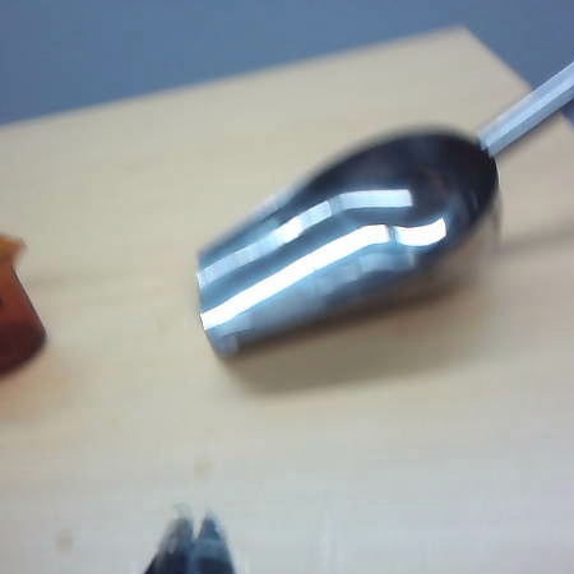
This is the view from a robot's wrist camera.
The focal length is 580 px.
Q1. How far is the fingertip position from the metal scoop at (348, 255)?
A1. 23.2 centimeters

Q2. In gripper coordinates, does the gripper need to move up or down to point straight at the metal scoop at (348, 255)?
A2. down

